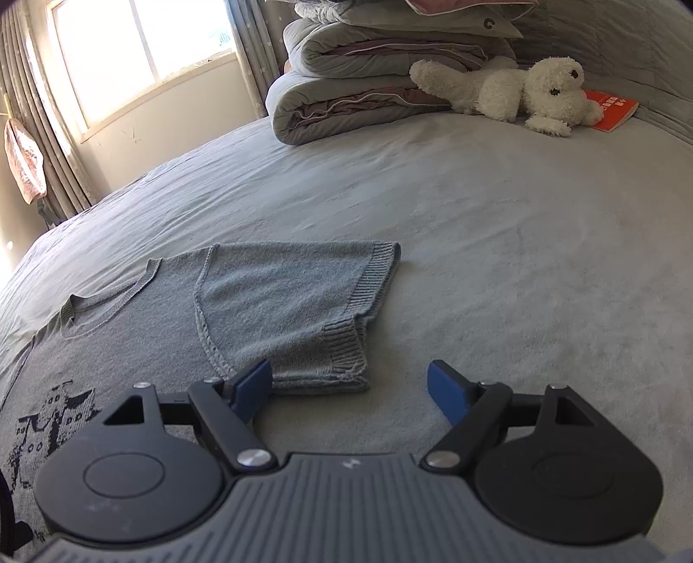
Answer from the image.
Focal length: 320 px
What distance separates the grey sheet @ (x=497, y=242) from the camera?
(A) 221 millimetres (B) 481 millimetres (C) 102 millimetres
A
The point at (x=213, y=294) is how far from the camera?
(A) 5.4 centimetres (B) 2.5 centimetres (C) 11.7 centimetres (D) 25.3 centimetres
D
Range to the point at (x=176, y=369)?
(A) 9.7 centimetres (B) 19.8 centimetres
B
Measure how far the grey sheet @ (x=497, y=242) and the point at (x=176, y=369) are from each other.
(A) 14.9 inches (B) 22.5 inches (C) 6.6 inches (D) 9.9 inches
D
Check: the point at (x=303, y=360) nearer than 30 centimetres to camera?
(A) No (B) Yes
B
